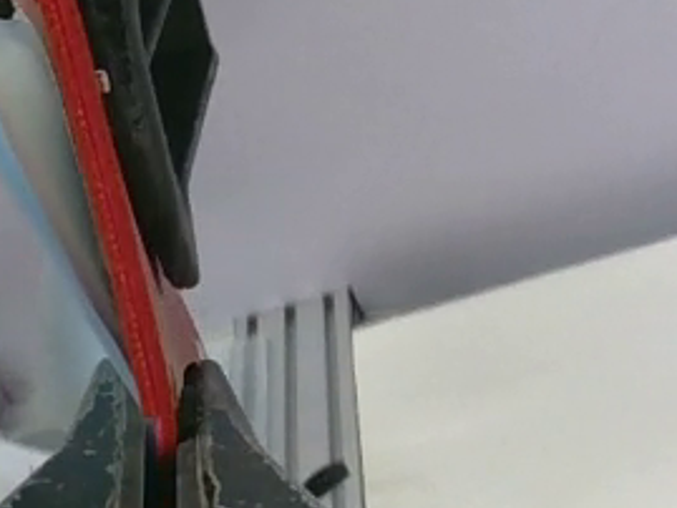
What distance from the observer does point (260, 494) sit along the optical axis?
0.096 metres

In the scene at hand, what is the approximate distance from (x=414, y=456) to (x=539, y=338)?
4.41 inches

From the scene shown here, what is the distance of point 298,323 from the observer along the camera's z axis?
0.790m

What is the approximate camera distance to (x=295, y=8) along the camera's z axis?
662 millimetres

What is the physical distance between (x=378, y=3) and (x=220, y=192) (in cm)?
17.3

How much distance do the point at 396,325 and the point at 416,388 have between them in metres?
0.062

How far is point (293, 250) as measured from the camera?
78.1 centimetres

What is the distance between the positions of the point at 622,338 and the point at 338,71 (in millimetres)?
236

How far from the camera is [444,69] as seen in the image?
27.25 inches

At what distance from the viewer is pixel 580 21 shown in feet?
2.220

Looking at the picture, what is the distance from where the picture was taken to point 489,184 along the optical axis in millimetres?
750

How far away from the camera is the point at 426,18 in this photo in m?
0.670

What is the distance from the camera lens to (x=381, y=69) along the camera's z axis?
692mm

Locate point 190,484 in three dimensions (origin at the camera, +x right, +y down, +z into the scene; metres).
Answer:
(-0.014, 0.021, 0.100)

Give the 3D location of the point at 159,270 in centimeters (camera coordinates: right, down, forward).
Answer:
(-2.8, 0.3, 16.5)

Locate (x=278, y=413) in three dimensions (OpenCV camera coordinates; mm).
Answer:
(-43, 106, 727)
